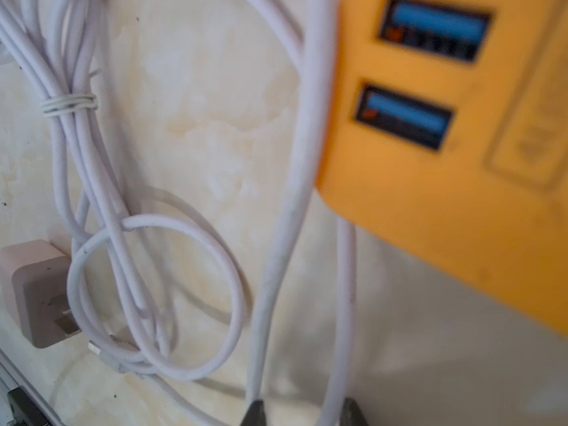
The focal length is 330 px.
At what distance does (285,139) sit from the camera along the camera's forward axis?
0.286ft

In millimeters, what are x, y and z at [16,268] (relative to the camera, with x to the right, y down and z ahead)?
(-136, 27, 176)

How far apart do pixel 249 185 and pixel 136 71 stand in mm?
59

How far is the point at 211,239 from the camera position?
0.109 m

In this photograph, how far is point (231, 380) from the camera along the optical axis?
0.122 m

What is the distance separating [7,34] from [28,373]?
304 millimetres

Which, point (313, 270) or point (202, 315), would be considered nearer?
point (313, 270)

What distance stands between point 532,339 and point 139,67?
5.17 inches

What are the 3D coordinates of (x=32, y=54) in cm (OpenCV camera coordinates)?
(-7.4, -4.3, 10.6)

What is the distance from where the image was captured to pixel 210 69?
3.88 inches

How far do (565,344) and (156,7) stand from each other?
131 mm

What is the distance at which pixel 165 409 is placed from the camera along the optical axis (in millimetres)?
160

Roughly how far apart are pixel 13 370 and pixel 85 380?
18.9 centimetres

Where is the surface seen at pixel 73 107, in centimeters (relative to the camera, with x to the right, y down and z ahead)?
(-6.5, -3.0, 10.9)

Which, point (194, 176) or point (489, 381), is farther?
point (194, 176)

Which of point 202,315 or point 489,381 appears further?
point 202,315

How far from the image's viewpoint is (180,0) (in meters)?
0.101

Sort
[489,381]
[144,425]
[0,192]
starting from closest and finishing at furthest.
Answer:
[489,381]
[144,425]
[0,192]

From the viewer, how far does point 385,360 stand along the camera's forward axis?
8.1cm

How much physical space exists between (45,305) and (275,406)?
0.140 m

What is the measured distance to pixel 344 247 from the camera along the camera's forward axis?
7.7 centimetres

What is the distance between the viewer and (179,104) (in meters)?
0.109

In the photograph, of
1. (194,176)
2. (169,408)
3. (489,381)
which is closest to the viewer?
(489,381)
